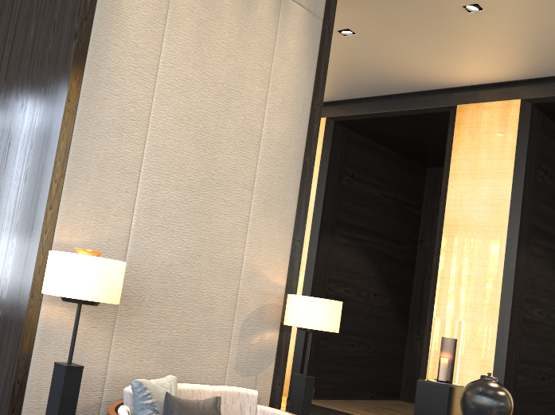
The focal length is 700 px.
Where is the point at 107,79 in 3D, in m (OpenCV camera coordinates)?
(-0.93, -0.70, 3.85)

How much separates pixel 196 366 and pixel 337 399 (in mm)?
6858

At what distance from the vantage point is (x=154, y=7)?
409 centimetres

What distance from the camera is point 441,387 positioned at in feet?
26.3

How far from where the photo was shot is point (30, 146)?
12.3 feet

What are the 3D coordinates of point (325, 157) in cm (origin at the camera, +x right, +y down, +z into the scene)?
(71, -75, 1057)

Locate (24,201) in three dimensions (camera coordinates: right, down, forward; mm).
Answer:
(-1345, -32, 3690)

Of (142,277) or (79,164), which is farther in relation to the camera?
(142,277)

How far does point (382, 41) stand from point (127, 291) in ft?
17.1

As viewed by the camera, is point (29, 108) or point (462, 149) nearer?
point (29, 108)

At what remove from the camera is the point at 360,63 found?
8878 mm

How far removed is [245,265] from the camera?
4709 millimetres

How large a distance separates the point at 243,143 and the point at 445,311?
5037mm

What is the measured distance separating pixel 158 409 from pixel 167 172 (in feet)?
4.51

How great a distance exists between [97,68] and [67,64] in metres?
0.17

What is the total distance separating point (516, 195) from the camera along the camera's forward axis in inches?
338

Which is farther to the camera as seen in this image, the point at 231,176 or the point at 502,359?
the point at 502,359

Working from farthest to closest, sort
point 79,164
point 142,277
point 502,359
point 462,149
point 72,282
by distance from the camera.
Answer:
point 462,149 > point 502,359 > point 142,277 > point 79,164 > point 72,282

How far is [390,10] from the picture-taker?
7.31m

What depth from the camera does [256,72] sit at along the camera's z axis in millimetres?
4771

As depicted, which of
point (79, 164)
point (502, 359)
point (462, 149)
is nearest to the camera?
point (79, 164)

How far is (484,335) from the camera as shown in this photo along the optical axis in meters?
8.44

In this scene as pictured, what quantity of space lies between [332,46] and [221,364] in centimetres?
500
